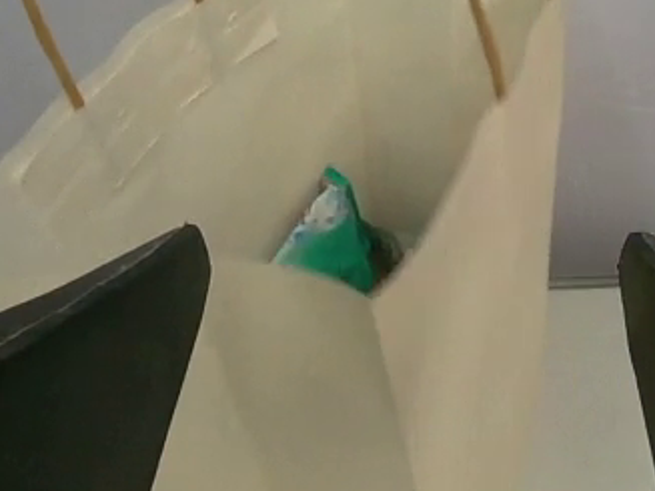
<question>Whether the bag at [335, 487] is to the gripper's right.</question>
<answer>nope</answer>
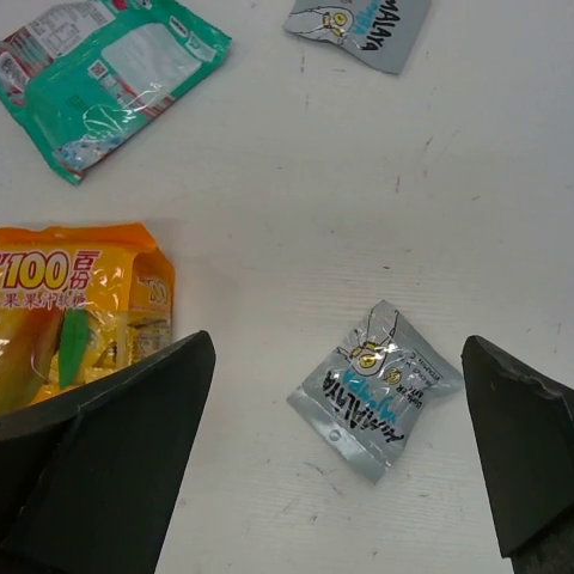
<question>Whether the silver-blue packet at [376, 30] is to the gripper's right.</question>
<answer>yep</answer>
